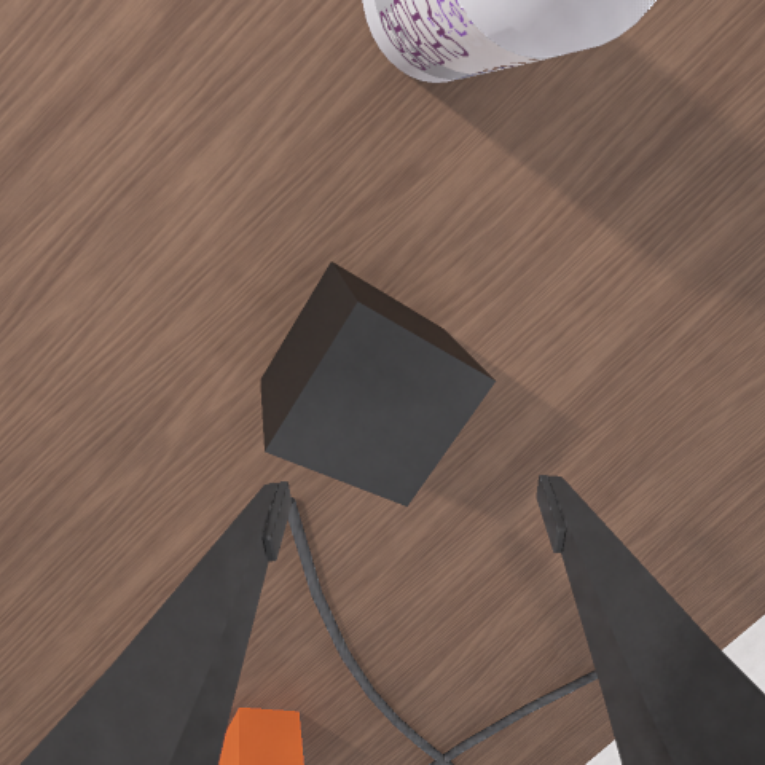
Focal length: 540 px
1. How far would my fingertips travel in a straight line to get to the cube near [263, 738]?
20.8 centimetres
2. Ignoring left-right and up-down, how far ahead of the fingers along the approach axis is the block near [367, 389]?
3.4 centimetres
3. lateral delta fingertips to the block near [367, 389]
Left 1.3 centimetres
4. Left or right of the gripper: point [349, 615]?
Left
